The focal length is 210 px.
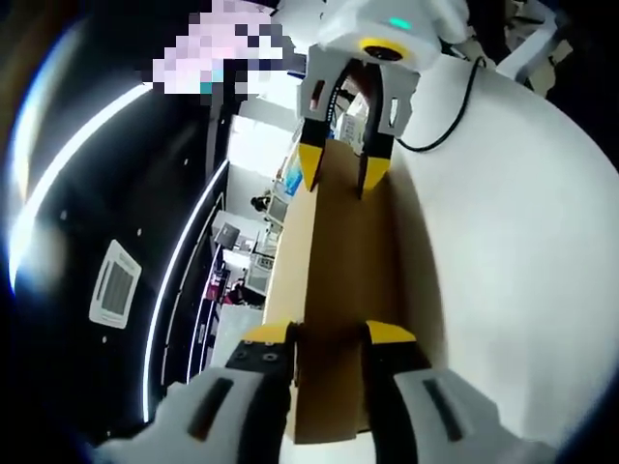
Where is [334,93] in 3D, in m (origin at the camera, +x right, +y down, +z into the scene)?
(0.008, -0.109, 0.130)

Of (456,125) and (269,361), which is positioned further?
(456,125)

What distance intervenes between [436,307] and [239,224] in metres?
6.268

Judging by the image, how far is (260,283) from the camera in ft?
9.304

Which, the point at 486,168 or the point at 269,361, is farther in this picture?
the point at 486,168

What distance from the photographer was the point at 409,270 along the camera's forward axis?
170 millimetres

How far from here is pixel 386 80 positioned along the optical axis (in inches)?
4.79

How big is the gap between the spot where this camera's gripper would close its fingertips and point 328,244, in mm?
49

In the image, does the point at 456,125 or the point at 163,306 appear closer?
the point at 456,125

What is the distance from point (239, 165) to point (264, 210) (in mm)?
3048

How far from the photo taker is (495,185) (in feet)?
0.340

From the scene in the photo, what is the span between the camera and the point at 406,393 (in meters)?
0.048

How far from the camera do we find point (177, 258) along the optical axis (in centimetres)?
384.2

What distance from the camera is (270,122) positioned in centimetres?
434.9

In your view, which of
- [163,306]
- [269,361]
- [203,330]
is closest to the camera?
[269,361]

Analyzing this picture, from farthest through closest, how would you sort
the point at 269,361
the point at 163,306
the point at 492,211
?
the point at 163,306 → the point at 492,211 → the point at 269,361

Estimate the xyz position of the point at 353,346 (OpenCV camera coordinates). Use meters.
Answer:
(0.019, 0.071, 0.115)

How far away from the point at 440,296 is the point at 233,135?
5.730 m

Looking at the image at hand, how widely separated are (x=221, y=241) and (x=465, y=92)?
3664 mm

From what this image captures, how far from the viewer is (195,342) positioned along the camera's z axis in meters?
4.454

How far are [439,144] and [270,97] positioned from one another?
5.031 m

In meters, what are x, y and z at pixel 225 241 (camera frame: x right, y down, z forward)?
(-1.713, 0.115, 3.296)

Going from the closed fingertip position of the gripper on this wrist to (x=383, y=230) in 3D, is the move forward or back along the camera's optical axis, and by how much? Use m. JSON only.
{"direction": "forward", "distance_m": 0.063}

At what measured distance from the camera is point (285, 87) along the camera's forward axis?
12.147 feet

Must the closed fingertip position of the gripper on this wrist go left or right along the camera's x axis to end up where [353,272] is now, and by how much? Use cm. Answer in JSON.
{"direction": "right", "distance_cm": 2.4}

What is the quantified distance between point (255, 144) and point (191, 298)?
4.703m

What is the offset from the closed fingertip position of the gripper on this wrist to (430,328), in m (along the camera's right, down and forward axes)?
(0.084, 0.020, 0.003)
